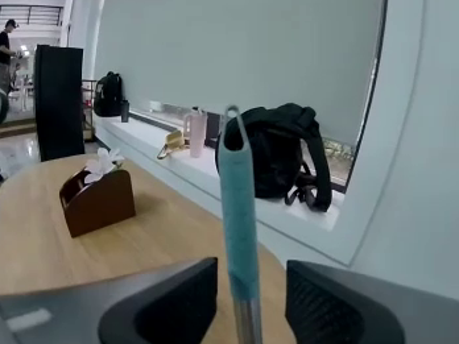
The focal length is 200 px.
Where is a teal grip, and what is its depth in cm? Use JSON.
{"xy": [236, 162], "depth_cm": 8.9}
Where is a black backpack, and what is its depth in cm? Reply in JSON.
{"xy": [110, 87], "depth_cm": 177.1}
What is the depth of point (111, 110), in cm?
183.8
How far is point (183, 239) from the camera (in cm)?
39.3
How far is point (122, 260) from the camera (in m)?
0.307
